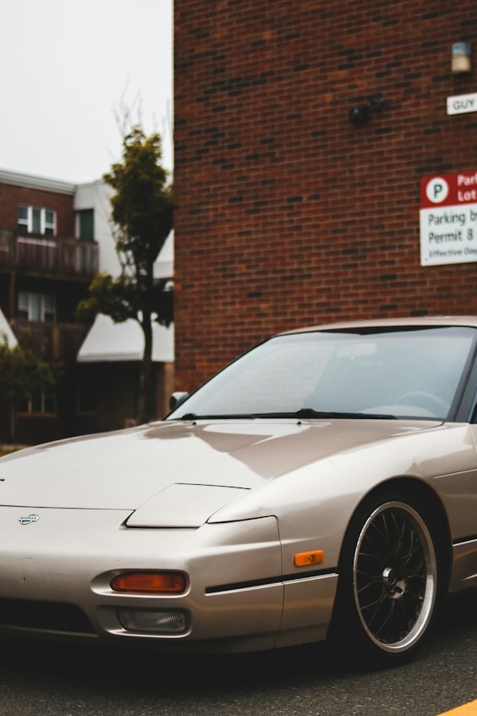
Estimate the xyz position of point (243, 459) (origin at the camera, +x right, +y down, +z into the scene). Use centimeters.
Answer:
(2, 35, 421)

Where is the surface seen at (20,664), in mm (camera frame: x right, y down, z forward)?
(-769, 1084, 4395)

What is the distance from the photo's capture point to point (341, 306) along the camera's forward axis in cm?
1254

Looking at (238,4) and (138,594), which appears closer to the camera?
(138,594)

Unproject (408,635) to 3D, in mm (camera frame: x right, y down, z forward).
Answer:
(588, 960, 4261)

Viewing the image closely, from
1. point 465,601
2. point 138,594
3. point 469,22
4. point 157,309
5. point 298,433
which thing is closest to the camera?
point 138,594

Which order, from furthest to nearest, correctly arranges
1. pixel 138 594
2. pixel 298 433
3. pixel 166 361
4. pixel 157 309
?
pixel 166 361, pixel 157 309, pixel 298 433, pixel 138 594

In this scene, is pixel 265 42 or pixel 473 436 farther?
pixel 265 42

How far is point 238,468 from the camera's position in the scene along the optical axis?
4097 mm

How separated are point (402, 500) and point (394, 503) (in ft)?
0.26

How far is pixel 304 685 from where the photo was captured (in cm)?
402

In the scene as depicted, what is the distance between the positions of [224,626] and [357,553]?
0.55 meters

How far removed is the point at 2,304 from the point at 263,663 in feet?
114

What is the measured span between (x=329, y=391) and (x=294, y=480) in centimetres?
124

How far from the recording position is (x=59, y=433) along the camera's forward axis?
38.4 metres

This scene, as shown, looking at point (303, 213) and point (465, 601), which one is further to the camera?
point (303, 213)

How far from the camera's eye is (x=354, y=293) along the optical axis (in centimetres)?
1246

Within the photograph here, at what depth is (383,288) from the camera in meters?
12.3

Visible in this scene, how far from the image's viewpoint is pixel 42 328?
122 ft

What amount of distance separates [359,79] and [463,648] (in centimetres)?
879

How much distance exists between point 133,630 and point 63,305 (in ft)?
122

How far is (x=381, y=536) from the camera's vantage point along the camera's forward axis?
13.7 ft

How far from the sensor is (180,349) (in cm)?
1368
